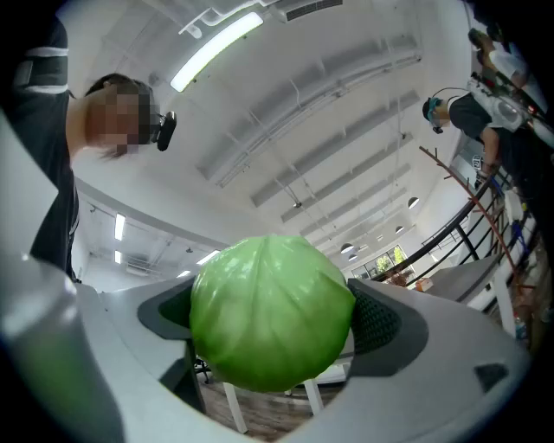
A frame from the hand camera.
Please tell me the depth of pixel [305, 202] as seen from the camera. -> About 427.8 centimeters.
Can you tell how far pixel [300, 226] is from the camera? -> About 526.1 centimeters.
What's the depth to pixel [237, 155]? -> About 211.1 centimeters.
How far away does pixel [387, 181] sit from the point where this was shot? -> About 414.6 centimeters.
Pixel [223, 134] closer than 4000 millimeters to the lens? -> Yes.
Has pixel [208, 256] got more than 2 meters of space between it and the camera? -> Yes.
